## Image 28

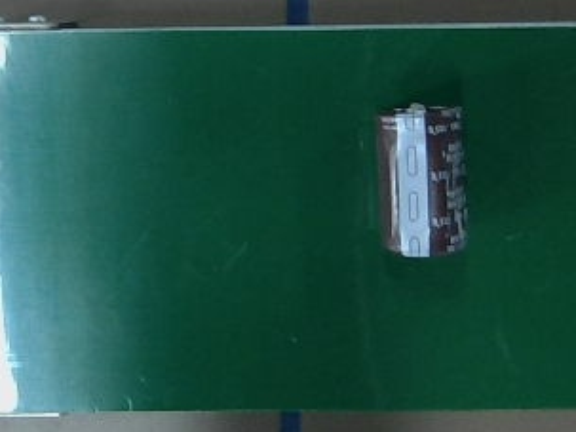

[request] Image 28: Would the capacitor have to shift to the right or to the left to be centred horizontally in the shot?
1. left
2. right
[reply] 1
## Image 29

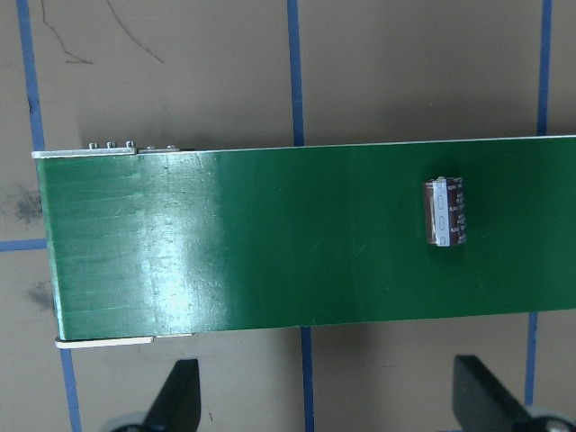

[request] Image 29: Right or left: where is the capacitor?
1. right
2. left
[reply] 1
